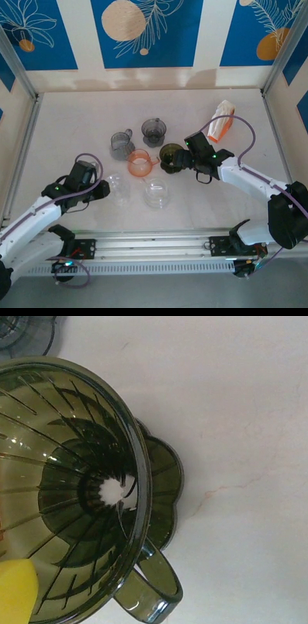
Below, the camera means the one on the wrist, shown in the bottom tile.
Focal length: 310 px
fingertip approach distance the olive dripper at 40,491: 0.071 meters
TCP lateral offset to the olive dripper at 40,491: 0.076 meters to the left
